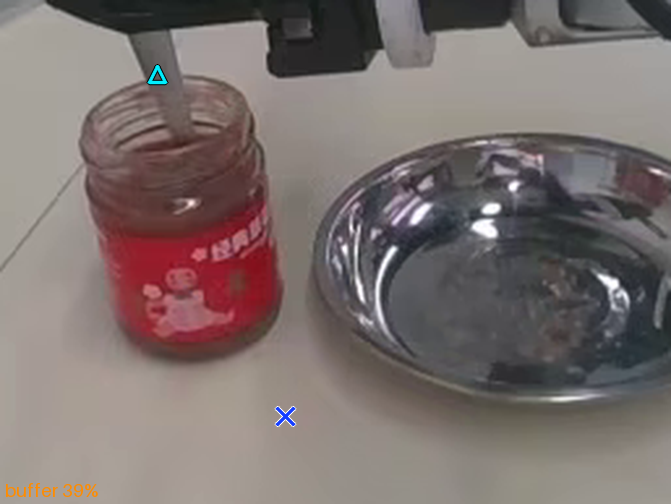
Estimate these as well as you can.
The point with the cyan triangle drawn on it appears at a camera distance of 0.298 meters.
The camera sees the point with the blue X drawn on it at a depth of 0.318 meters.
